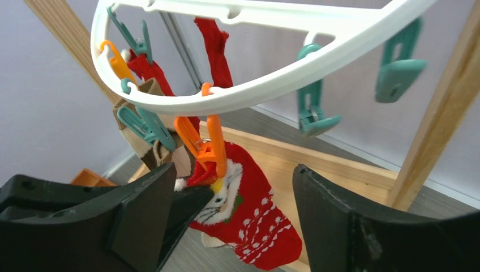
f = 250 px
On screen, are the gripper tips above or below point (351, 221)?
In the camera image, the gripper tips are above point (351, 221).
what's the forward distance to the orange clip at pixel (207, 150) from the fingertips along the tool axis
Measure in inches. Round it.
Approximately 1 inch.
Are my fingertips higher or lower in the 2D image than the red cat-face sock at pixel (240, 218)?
The fingertips are higher in the 2D image.
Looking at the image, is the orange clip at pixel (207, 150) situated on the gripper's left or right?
Left.
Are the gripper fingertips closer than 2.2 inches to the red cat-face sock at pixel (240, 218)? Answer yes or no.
No.
